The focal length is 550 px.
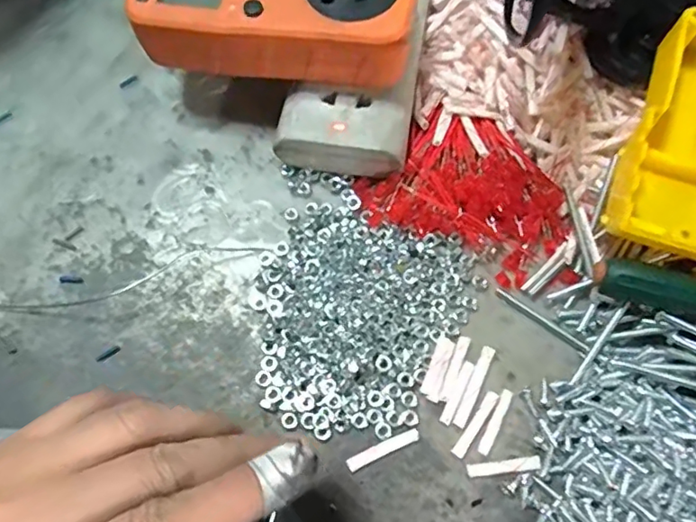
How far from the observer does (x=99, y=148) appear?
0.287m

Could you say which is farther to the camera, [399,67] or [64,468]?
[399,67]

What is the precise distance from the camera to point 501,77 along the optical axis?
0.911 ft

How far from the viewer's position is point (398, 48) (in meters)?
0.241

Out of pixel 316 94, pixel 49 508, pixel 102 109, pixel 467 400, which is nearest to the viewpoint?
pixel 49 508

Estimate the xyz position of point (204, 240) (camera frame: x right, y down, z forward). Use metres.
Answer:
(-0.070, -0.010, 0.268)

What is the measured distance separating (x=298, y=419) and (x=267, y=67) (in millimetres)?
160

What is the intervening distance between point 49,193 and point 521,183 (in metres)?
0.233

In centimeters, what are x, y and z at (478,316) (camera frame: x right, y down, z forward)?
(6.1, 2.6, 25.6)

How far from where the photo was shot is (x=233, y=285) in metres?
0.260

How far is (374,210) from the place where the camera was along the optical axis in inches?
10.53

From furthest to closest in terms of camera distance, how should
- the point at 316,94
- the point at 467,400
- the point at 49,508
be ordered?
1. the point at 316,94
2. the point at 467,400
3. the point at 49,508

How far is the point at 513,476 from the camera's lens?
0.749 ft

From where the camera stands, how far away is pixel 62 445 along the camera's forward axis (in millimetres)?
161

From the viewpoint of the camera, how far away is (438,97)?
0.280m

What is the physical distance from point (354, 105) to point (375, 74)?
19mm

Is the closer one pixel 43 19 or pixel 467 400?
pixel 467 400

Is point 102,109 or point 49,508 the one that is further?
point 102,109

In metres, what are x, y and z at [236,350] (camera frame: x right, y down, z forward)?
(-0.050, 0.040, 0.248)

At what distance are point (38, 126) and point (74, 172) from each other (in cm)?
3.8

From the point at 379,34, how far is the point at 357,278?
10.6 cm

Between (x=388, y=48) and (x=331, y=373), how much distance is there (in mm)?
144

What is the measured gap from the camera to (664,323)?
0.240 m
